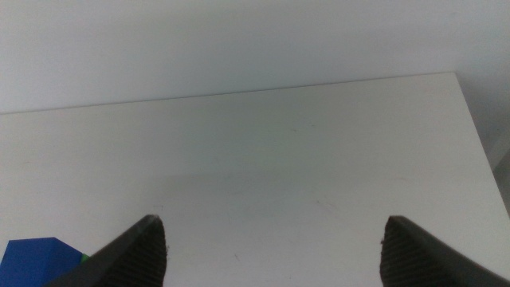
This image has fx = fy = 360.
how far is the blue cube in front of gripper along the direction its pointing
=> 0.184 metres more.
To grab the blue cube, do I steer left or right?
=> Left for the blue cube.
